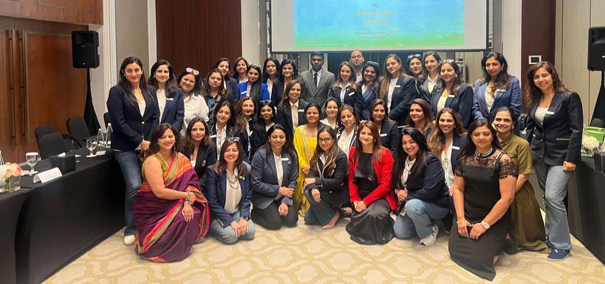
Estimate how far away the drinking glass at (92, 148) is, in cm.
374.4
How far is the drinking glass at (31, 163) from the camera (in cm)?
307.8
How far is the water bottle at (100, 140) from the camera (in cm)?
392.6
